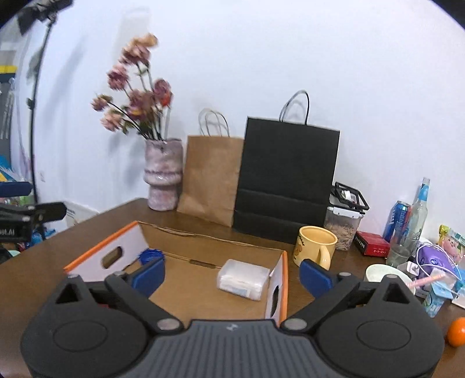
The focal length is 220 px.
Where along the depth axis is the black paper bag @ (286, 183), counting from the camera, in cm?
approx. 54.8 cm
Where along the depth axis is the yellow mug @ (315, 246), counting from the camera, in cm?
approx. 43.7 cm
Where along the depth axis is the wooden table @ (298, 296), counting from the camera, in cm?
approx. 37.7 cm
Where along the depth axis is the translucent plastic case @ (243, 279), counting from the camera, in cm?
approx. 36.7 cm
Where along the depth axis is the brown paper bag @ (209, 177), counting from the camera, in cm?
approx. 65.8 cm
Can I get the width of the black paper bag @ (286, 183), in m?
approx. 0.250 m
